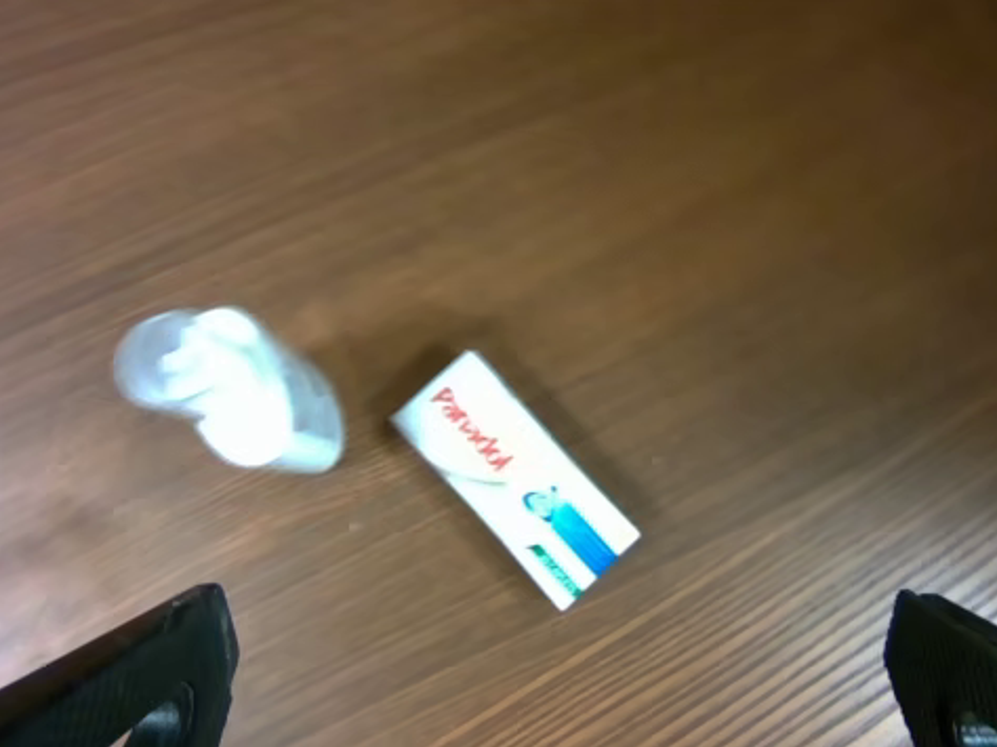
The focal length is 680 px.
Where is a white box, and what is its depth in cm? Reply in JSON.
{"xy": [497, 457], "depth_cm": 31.7}
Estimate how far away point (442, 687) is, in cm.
32.2
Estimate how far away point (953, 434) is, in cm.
37.3
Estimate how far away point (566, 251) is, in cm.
37.2
